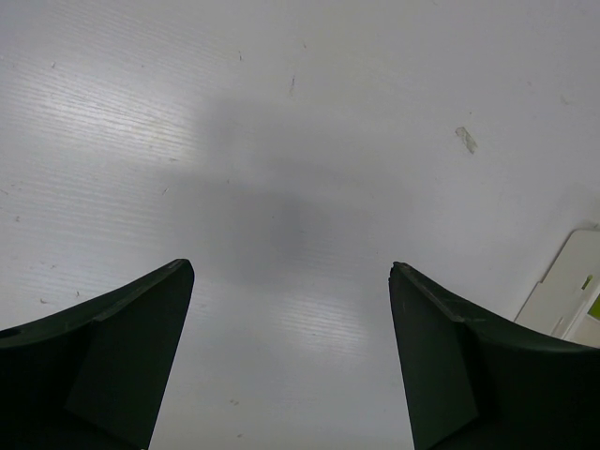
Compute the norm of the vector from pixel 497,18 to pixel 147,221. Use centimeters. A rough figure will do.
Straight line: 35 centimeters.
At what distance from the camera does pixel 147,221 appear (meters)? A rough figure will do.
The camera is 0.30 meters from pixel 147,221.
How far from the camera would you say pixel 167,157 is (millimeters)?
I'd say 288 millimeters.
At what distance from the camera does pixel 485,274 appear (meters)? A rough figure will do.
Maybe 0.39 meters.
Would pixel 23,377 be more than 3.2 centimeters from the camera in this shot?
Yes
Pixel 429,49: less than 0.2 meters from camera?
No
